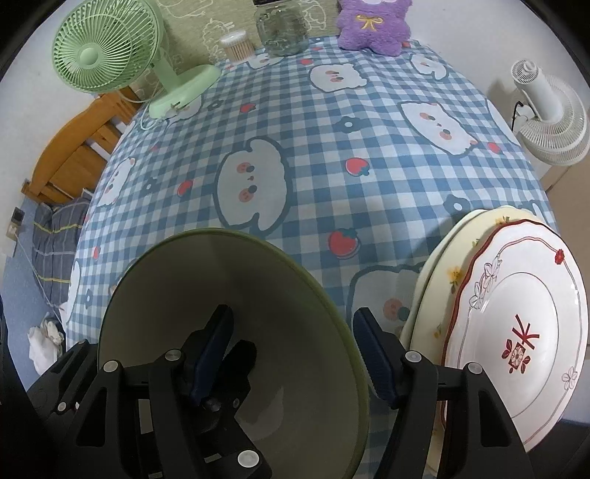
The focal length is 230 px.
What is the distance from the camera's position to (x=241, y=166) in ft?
0.728

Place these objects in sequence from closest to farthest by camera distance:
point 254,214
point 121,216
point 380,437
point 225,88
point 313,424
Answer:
point 313,424 < point 380,437 < point 254,214 < point 121,216 < point 225,88

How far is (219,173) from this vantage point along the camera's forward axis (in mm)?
226

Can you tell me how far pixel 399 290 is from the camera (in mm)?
152

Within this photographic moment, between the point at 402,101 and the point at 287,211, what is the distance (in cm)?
21.2

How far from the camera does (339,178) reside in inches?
7.62

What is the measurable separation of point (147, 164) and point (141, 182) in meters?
0.033

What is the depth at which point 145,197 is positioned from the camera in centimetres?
24.5

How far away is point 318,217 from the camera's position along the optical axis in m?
0.185

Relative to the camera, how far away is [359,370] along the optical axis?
0.065 m

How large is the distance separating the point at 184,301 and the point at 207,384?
53mm

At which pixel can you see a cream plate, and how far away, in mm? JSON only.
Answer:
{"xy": [438, 279], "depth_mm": 111}

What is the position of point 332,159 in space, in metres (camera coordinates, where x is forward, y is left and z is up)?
(0.202, -0.037, 0.089)

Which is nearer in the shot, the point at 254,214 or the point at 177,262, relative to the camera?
the point at 177,262

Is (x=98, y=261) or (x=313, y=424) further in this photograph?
(x=98, y=261)

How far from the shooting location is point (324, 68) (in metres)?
0.268

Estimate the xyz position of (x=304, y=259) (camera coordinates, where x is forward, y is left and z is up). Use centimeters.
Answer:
(17.6, -0.8, -0.5)

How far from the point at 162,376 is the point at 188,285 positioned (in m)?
0.053

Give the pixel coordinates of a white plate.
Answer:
[516, 331]
